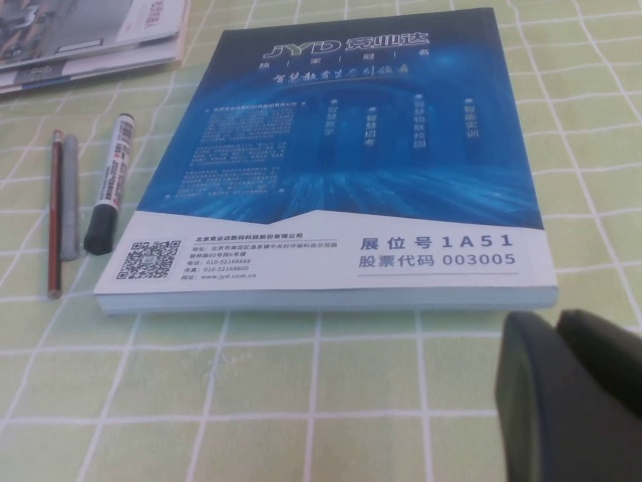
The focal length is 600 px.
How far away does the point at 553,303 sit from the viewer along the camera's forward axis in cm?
26.2

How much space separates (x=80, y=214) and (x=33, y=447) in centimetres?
16.9

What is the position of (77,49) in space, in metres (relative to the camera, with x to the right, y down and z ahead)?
(-0.205, -0.173, 0.534)

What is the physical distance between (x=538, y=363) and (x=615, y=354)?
0.013m

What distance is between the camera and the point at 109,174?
401mm

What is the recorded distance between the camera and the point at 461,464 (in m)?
0.235

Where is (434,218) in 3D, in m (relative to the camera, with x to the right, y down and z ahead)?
(0.059, -0.014, 0.295)

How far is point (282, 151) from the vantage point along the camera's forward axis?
0.358 metres

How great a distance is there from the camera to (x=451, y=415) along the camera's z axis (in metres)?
0.250

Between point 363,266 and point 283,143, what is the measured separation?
11.9cm

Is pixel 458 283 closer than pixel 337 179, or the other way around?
pixel 458 283

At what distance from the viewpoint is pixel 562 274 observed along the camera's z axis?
297 millimetres

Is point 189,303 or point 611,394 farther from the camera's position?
point 189,303

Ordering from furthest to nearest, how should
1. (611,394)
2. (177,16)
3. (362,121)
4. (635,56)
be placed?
(177,16) > (635,56) > (362,121) > (611,394)

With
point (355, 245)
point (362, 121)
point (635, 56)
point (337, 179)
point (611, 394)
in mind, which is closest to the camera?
point (611, 394)

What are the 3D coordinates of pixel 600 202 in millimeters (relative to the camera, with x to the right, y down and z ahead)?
(155, -25, 329)

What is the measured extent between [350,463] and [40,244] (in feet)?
0.806

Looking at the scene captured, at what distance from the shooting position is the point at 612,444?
0.070 meters

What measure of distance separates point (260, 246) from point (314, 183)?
5.3 centimetres

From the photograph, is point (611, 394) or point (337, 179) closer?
point (611, 394)

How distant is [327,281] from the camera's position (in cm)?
27.6

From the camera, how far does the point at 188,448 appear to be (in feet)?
0.848

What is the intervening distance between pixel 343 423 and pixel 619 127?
259mm
